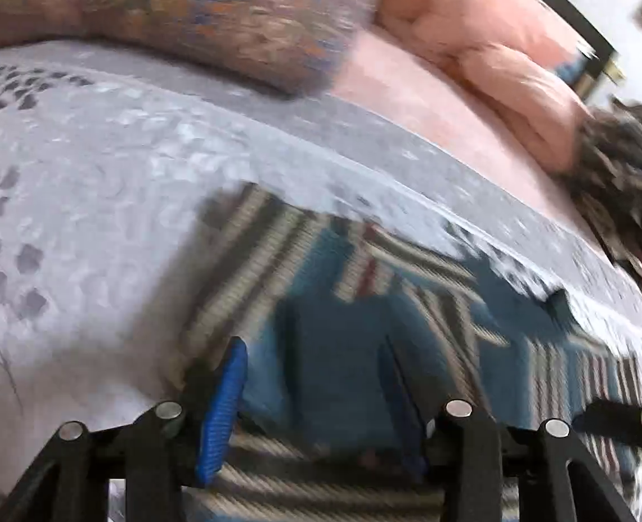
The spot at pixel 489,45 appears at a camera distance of 647 mm.
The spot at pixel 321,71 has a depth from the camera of 321 mm.
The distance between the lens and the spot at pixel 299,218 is 258 mm.
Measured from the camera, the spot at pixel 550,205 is 564 mm away.
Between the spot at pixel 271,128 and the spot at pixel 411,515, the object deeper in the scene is the spot at pixel 271,128.
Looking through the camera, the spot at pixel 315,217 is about 267 mm away.
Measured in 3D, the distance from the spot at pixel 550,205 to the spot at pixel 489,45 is 424 mm.
